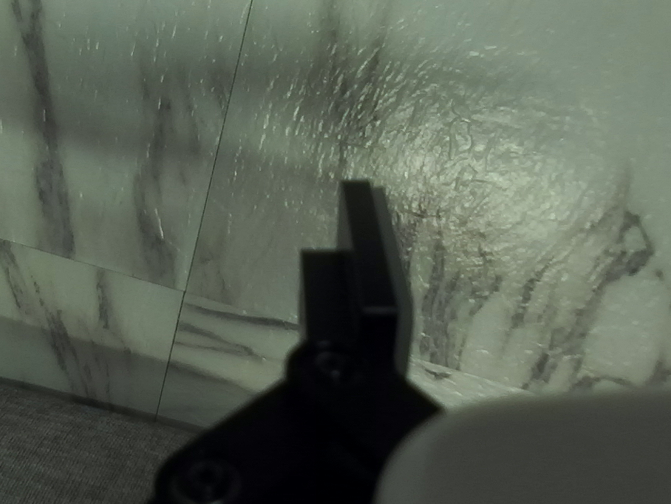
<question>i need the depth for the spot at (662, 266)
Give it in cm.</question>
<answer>34.9</answer>
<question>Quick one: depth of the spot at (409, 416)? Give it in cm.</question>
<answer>9.4</answer>
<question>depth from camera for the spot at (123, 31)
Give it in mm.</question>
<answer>314</answer>
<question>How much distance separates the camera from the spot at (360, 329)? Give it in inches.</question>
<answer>4.2</answer>
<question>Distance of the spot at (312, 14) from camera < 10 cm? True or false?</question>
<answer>false</answer>
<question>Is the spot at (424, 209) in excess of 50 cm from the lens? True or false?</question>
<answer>false</answer>
